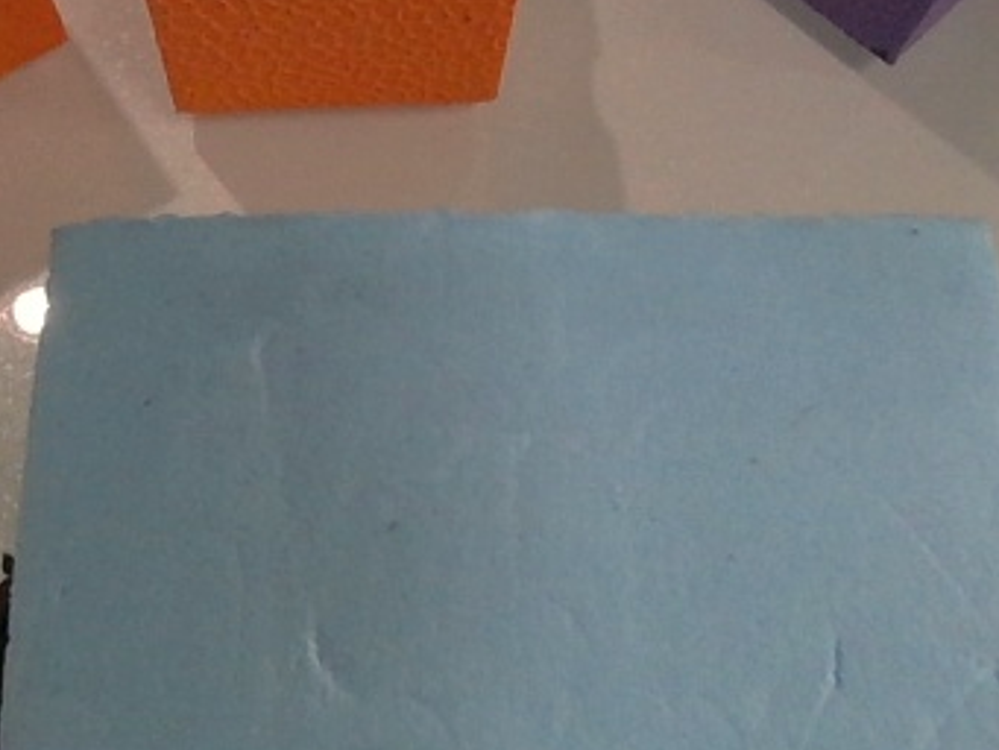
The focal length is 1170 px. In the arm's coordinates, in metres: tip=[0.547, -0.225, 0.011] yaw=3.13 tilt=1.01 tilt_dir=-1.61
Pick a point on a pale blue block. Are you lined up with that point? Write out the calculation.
Pale blue block: at (549, 619)
Where the gripper would land if it went straight down: (502, 558)
Error right in the picture: about -0.003 m
Error up in the picture: about -0.013 m
Picture right, in the arm's axes = (cos(yaw), sin(yaw)) = (cos(3.13), sin(3.13)) = (-1.000, 0.012)
Picture up, in the arm's axes = (-sin(yaw), cos(yaw)) = (-0.012, -1.000)
Move = error right * picture right + error up * picture up = -0.003 * (-1.000, 0.012) + (-0.013) * (-0.012, -1.000) = (0.003, 0.013) m
Target = tip + move = (0.547, -0.225) + (0.003, 0.013) = (0.550, -0.212) m
Distance to move = sqrt(0.003^2 + 0.013^2) = 0.013 m
Lined up (within 0.02 m)? 0.013 < 0.02, so yes
